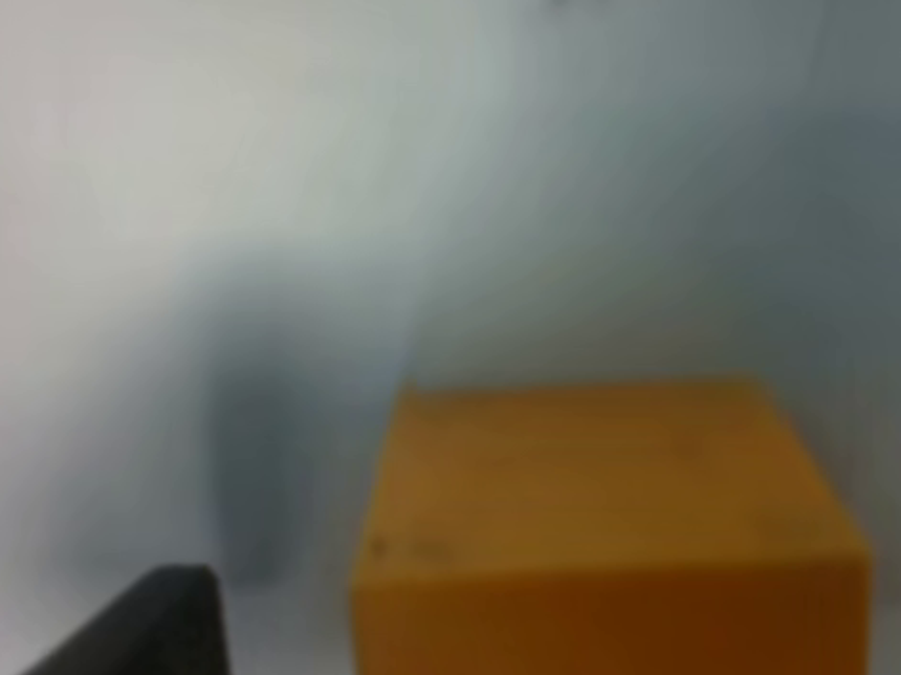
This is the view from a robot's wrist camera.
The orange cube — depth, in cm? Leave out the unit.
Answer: 9.0
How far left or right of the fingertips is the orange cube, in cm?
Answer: 0.2 to the right
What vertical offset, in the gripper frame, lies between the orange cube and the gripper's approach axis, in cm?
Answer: 2.3 up
